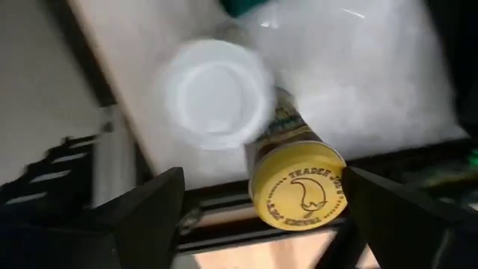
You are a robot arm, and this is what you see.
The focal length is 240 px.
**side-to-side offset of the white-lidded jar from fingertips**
Estimate: 2.0 centimetres to the left.

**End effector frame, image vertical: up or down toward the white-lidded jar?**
Up, in the camera frame.

